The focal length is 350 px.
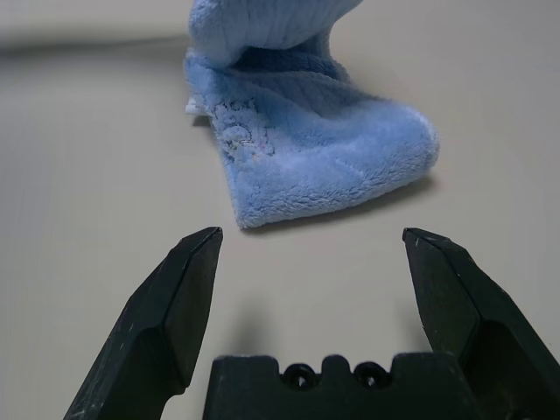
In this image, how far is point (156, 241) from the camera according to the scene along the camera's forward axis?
0.609 feet

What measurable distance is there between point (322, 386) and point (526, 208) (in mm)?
206

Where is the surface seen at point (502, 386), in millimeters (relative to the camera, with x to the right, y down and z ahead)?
(49, 37, 73)

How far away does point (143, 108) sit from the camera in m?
0.259

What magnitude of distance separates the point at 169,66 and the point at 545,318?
1.028ft

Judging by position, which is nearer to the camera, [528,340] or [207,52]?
[528,340]

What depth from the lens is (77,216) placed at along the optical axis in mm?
195

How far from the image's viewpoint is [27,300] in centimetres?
16.4

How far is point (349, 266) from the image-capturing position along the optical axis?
0.177 meters

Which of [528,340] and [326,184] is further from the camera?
[326,184]

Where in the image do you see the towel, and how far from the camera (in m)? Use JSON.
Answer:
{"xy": [297, 154], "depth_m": 0.189}

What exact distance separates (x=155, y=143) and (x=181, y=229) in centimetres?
7.8

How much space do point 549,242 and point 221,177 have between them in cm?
19.3

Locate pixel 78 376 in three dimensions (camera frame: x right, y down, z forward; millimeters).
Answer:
(-82, 69, 143)

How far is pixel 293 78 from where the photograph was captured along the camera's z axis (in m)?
0.219

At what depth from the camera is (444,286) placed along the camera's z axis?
0.303 feet

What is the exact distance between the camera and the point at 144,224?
0.192 meters

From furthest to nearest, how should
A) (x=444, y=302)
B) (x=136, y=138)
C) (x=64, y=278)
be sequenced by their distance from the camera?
(x=136, y=138), (x=64, y=278), (x=444, y=302)
